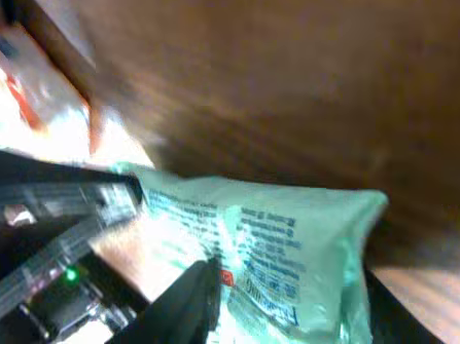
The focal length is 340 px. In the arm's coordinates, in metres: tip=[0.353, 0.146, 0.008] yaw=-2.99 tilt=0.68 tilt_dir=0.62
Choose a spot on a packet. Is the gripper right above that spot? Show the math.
Packet: at (277, 246)
Going straight down, the gripper lands at: (273, 280)
Gap right in the picture ≈ 0.001 m
Gap up in the picture ≈ 0.018 m
Picture right, in the arm's axes = (cos(yaw), sin(yaw)) = (cos(-2.99), sin(-2.99)) = (-0.989, -0.151)
Picture up, in the arm's axes = (-sin(yaw), cos(yaw)) = (0.151, -0.989)
Move = gap right · picture right + gap up · picture up = 0.001 · (-0.989, -0.151) + 0.018 · (0.151, -0.989) = (0.002, -0.018) m
New position = tip + move = (0.353, 0.146) + (0.002, -0.018) = (0.355, 0.128) m
Distance to move = √(0.002² + (-0.018)²) = 0.018 m
Lined up (within 0.02 m)? 0.018 < 0.02, so yes
